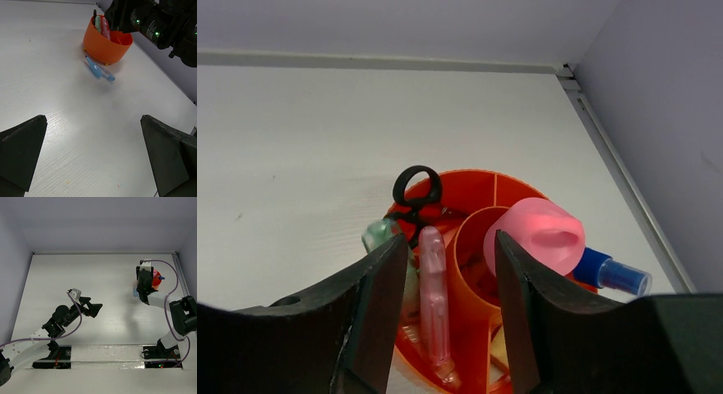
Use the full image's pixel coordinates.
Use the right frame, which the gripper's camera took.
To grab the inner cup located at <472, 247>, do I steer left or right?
Right!
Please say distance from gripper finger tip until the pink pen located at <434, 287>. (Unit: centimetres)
4.0 cm from the fingertips.
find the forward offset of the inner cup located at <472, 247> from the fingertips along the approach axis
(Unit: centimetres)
2.2 cm ahead.
